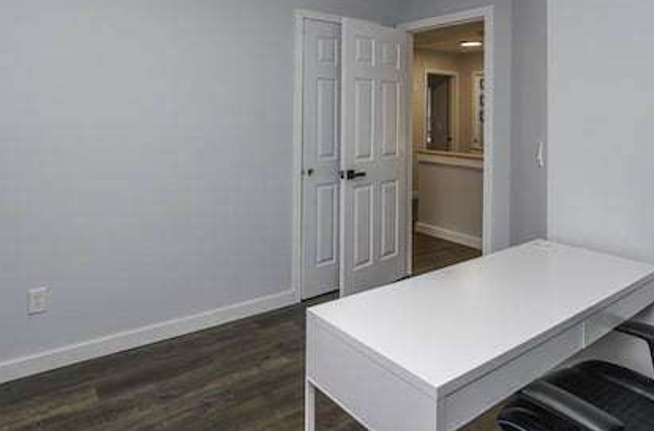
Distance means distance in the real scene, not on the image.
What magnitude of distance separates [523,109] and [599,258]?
1042mm

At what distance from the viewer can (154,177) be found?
2.75m

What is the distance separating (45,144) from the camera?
2.40 metres

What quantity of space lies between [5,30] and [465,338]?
2.50 metres

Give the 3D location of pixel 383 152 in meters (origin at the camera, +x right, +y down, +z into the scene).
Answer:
(0.44, -0.51, 3.62)

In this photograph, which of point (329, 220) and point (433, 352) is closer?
point (433, 352)

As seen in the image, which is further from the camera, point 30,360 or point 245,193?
point 245,193

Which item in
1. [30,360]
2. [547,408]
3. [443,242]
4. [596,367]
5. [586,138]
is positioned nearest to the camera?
[547,408]

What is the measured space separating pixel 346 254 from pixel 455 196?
2.25 meters

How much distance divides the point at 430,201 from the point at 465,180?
0.59m

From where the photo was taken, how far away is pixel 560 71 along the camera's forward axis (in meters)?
2.17

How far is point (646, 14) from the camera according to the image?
1.84 m

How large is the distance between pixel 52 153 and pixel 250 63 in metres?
1.30

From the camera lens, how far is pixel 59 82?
2.38m

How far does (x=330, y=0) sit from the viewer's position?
3299 millimetres

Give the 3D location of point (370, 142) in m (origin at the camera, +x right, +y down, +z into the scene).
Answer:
(0.33, -0.57, 3.51)

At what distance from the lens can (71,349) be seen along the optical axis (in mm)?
2626

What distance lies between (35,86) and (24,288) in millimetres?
1047

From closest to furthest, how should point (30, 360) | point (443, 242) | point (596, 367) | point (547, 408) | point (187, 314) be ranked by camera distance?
point (547, 408) → point (596, 367) → point (30, 360) → point (187, 314) → point (443, 242)

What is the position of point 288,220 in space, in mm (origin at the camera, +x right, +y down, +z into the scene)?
(-279, 24, 3354)

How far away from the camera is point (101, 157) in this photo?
257 centimetres

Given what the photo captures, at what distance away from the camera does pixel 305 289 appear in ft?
11.5
